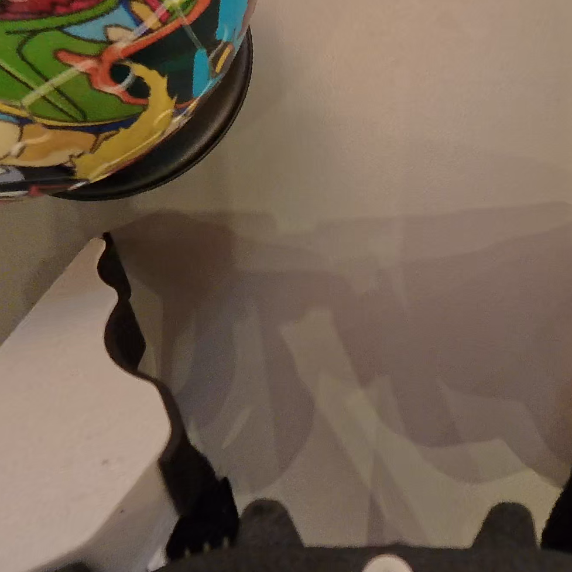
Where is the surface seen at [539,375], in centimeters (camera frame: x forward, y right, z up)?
(12.2, 7.2, -2.6)

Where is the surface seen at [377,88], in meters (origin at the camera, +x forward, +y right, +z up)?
(0.142, 0.030, 0.062)

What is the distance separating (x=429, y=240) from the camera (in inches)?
5.25

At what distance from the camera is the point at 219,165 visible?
15.0 centimetres

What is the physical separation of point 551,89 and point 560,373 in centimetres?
8.7

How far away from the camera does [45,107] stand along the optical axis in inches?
3.05

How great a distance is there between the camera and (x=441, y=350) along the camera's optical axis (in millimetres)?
129

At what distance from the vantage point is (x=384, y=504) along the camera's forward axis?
0.419 feet

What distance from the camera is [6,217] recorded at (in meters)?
0.161

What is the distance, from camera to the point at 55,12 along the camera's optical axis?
0.222 feet

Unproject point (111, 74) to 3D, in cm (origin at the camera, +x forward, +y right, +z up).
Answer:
(7.8, -2.5, 3.3)

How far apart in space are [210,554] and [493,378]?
9.6cm

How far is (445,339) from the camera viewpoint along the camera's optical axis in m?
0.129

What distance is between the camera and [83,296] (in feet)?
0.353
